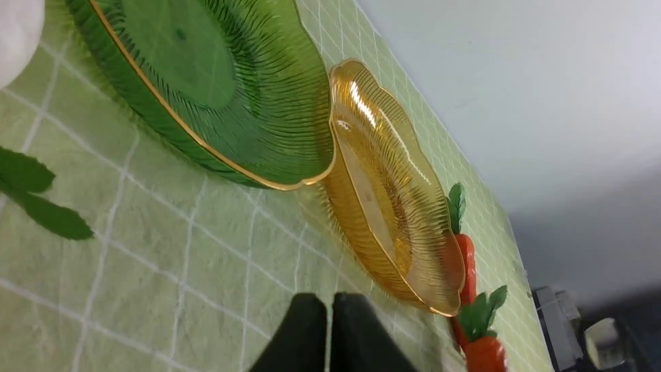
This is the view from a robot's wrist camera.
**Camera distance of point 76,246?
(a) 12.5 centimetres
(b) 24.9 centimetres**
(b) 24.9 centimetres

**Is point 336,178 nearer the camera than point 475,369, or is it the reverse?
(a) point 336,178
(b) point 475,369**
(a) point 336,178

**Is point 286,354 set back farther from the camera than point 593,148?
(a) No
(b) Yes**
(a) No

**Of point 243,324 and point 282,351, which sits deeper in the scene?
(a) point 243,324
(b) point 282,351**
(a) point 243,324

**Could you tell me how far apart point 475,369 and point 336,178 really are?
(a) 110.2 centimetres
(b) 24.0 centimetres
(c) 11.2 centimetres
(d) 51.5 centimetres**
(b) 24.0 centimetres

